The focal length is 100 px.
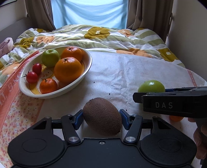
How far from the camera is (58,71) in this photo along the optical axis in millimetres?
176

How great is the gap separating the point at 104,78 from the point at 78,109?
9.5 centimetres

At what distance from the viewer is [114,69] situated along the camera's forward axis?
25.2cm

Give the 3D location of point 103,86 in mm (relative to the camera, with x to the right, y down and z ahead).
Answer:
(4, -7, 213)

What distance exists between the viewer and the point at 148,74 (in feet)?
0.804

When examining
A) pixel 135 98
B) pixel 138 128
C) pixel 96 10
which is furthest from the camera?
pixel 96 10

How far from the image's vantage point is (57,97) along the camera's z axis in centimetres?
19.0

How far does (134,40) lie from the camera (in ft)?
2.415

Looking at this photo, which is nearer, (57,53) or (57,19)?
(57,53)

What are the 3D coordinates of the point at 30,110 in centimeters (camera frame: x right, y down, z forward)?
(-15.5, 4.6, 16.4)

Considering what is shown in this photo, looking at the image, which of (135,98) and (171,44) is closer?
(135,98)

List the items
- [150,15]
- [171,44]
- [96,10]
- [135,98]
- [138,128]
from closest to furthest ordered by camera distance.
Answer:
1. [138,128]
2. [135,98]
3. [150,15]
4. [171,44]
5. [96,10]

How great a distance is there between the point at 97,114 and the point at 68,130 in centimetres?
5.1

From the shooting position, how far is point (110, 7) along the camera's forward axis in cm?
100.7

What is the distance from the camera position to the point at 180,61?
56.2cm

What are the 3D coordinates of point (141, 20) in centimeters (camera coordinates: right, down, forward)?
(47.5, -82.3, 85.4)

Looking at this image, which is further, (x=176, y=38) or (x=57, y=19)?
(x=57, y=19)

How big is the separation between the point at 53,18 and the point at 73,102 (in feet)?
5.305

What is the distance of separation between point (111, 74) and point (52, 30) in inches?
59.67

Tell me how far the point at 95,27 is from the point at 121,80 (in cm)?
93.2

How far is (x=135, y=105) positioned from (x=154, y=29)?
1.339 metres

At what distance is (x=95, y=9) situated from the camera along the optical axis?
3.402 feet

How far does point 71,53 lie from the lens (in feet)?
0.715
